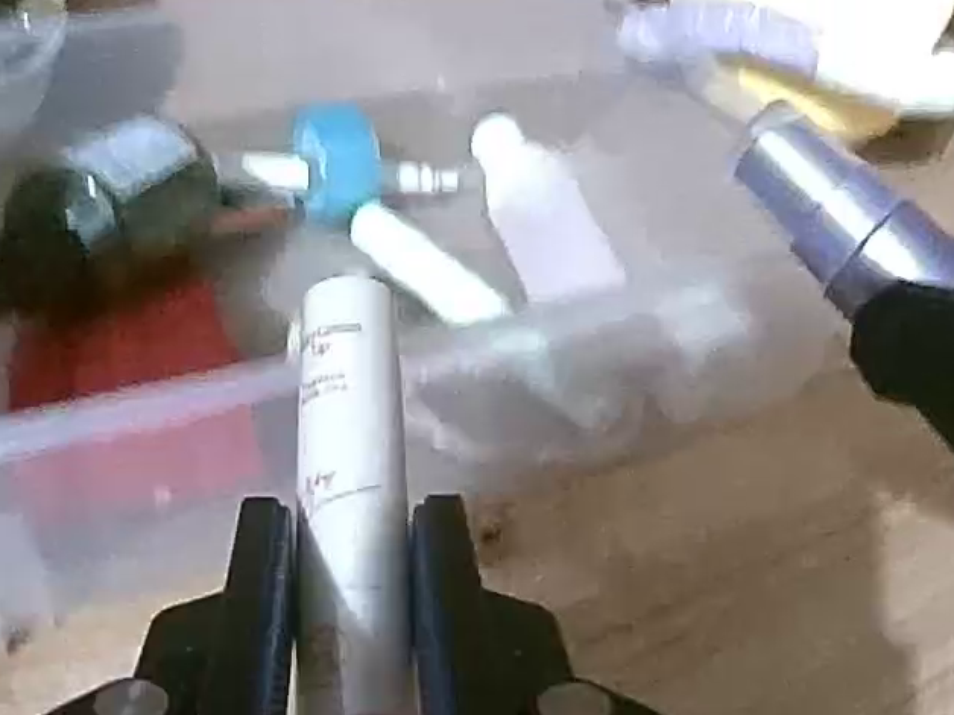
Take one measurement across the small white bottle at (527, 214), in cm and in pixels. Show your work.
Physical size ~ 3.2 cm
Edges: (496, 230), (580, 188)
Size in pixels = sqrt((580 - 496)**2 + (230 - 188)**2) = 94 px
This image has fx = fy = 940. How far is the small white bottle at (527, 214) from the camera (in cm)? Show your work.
Depth = focal length * physical size / size in pixels = 940 * 3.2 / 94 = 32.0 cm
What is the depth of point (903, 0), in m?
0.329
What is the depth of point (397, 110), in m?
0.338
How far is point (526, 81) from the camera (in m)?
0.353
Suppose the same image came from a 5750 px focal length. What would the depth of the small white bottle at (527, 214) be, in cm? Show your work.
Depth = focal length * physical size / size in pixels = 5750 * 3.2 / 94 = 195.7 cm
